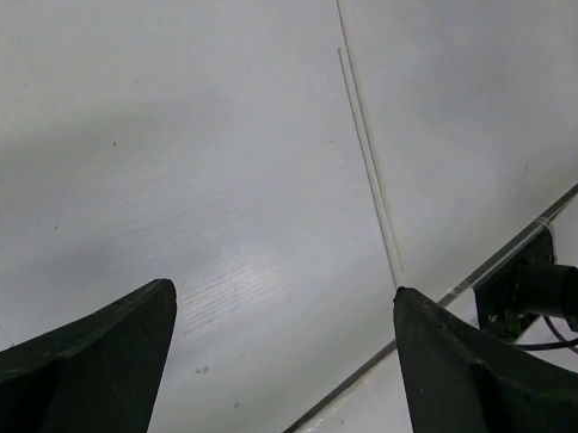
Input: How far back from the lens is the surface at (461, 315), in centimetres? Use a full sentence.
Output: The distance between the lens and the surface at (461, 315) is 48.7 centimetres.
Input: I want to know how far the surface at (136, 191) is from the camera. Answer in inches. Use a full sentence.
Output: The depth of the surface at (136, 191) is 10.5 inches.
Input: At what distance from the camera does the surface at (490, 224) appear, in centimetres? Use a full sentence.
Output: The distance between the lens and the surface at (490, 224) is 52.9 centimetres.
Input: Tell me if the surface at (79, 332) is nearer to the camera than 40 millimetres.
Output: No
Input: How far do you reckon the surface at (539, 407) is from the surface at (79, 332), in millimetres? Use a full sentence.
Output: Measured point to point, the surface at (539, 407) and the surface at (79, 332) are 86 millimetres apart.
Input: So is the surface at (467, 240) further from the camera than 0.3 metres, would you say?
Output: Yes
